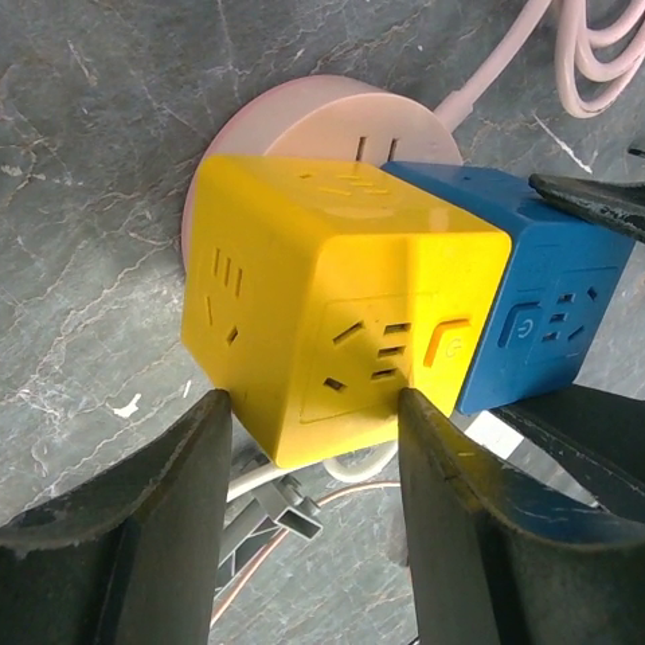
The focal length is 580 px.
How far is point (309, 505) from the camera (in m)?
0.26
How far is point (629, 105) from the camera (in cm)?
29.3
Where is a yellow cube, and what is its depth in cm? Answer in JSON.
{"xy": [344, 268], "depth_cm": 11.7}
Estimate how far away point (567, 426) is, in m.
0.18
